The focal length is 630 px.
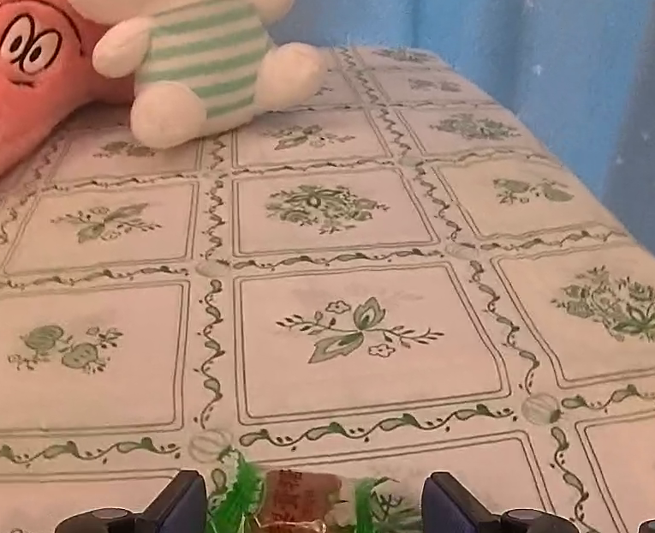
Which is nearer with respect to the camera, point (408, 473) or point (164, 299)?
point (408, 473)

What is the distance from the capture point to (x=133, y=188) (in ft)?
1.002

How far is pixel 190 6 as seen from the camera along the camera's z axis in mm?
312

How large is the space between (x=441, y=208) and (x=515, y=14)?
0.373 meters

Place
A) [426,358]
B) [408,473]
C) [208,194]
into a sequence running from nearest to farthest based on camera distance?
[408,473]
[426,358]
[208,194]

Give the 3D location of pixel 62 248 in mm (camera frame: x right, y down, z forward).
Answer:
(-113, -10, 259)

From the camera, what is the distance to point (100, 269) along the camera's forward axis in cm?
24.7

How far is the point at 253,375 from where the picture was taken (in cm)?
19.9

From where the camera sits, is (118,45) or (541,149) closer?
(118,45)

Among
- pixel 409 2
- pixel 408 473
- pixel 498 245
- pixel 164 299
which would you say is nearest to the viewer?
pixel 408 473

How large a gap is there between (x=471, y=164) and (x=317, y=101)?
12.5 centimetres

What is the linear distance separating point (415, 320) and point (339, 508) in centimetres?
8.8

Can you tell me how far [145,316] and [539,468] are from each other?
143 millimetres

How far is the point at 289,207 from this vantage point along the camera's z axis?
0.945 feet

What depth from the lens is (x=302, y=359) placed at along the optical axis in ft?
0.674

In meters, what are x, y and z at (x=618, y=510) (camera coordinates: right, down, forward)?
(0.083, 0.067, 0.158)

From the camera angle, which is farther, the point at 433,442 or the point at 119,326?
the point at 119,326

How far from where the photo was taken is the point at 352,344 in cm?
21.1

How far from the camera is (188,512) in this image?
0.113 metres

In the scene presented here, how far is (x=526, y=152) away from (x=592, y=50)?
12.36 inches

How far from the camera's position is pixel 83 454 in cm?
17.1

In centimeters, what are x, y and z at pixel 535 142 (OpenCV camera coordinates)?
(12.2, -7.5, 36.1)

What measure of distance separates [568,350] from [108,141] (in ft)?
0.903
